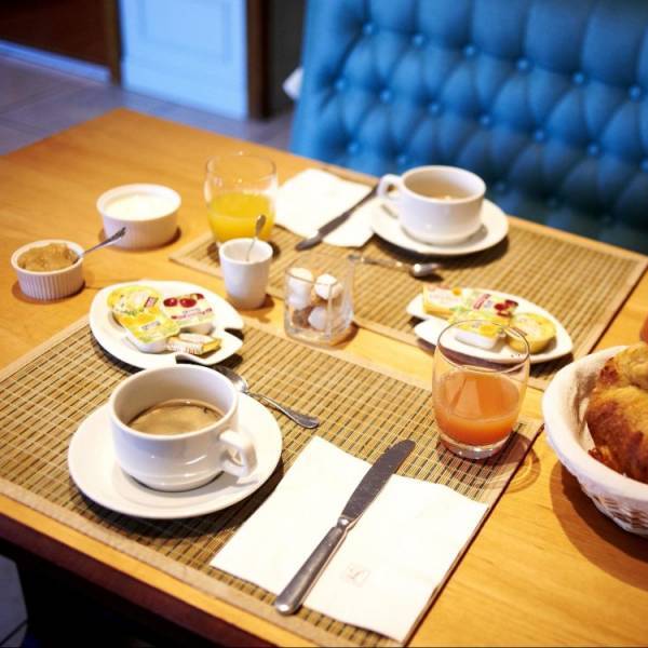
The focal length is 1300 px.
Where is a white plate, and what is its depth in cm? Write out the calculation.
Position in the image: (156, 502)
Edge pixels: (73, 476), (277, 461)
Size in pixels = sqrt((277 - 73)**2 + (476 - 461)**2) = 205 px
Actual size ~ 15.0 cm
Depth = focal length * actual size / size in pixels = 1300 * 15.0 / 205 = 95.1 cm
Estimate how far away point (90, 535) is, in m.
0.93
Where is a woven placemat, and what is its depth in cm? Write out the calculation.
Position in the image: (495, 268)
Edge pixels: (171, 258), (628, 291)
Size in pixels = sqrt((628 - 171)**2 + (291 - 258)**2) = 458 px
Actual size ~ 45.5 cm
Depth = focal length * actual size / size in pixels = 1300 * 45.5 / 458 = 129.1 cm
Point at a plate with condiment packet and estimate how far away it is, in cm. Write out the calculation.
Position in the image: (502, 347)
Edge pixels: (409, 314), (571, 342)
Size in pixels = sqrt((571 - 409)**2 + (342 - 314)**2) = 164 px
Actual size ~ 14.7 cm
Depth = focal length * actual size / size in pixels = 1300 * 14.7 / 164 = 116.5 cm
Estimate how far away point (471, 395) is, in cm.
103.1
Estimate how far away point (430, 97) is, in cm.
171.5
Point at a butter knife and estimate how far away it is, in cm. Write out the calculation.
Position in the image: (342, 526)
Edge pixels: (280, 610), (405, 440)
Size in pixels = sqrt((405 - 280)**2 + (610 - 440)**2) = 211 px
Actual size ~ 15.6 cm
Depth = focal length * actual size / size in pixels = 1300 * 15.6 / 211 = 96.1 cm
